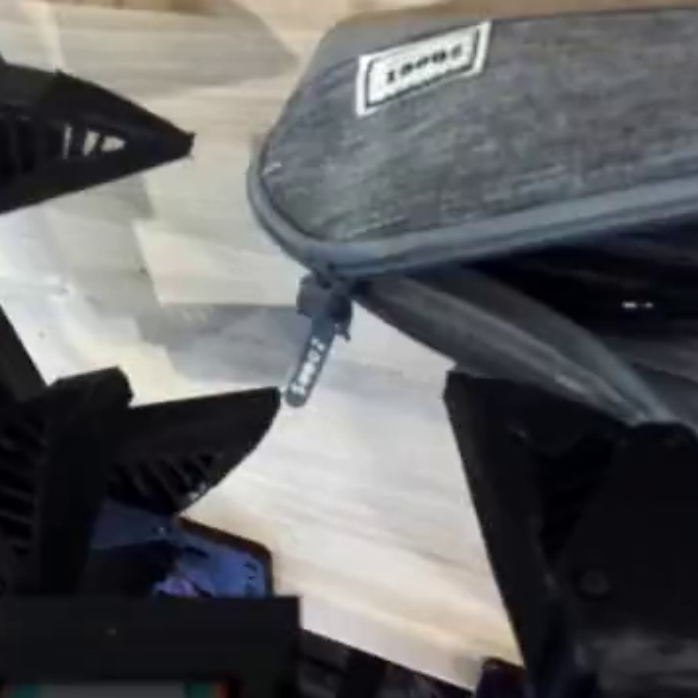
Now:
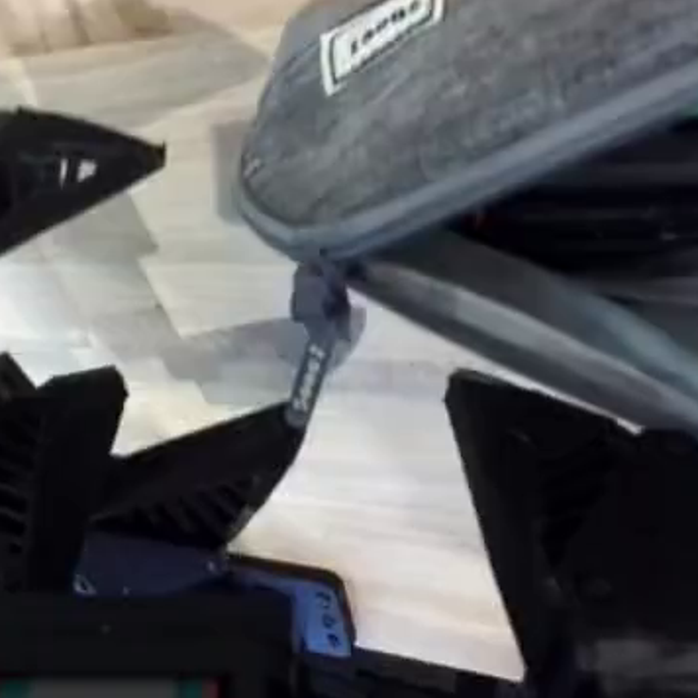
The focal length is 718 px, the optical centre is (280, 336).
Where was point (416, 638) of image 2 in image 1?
[331, 618]
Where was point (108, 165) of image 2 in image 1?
[137, 145]
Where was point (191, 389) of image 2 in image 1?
[161, 355]
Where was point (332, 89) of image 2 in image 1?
[363, 111]
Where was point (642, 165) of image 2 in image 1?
[631, 237]
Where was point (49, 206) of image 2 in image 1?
[71, 174]
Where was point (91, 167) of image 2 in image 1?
[119, 143]
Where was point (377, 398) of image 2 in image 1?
[339, 395]
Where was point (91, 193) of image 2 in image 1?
[112, 167]
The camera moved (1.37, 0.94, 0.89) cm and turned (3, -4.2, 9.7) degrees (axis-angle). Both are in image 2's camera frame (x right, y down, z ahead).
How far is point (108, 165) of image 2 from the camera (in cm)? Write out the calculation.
Match in image 1: (137, 145)
Lens distortion: small
Without the rotation = (137, 145) rotated by (-3, 4.2, -9.7) degrees = (166, 208)
Shift in x = 166 − 108 = 58 px
Pixels from centre = 166 − 280 = -114 px
Depth = (focal length × move right − pixels from centre × move ahead) / shift = (718 × 1.37 − (-114) × 0.89) / 58 = (983.66 − (-101.46)) / 58 = 1085.12 / 58 = 18.7 cm
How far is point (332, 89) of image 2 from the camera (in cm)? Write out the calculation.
Match in image 1: (363, 111)
Lens distortion: small
Without the rotation = (363, 111) rotated by (-3, 4.2, -9.7) degrees = (379, 135)
Shift in x = 379 − 332 = 47 px
Pixels from centre = 379 − 280 = 99 px
Depth = (focal length × move right − pixels from centre × move ahead) / shift = (718 × 1.37 − 99 × 0.89) / 47 = (983.66 − 88.11) / 47 = 895.55 / 47 = 19.1 cm
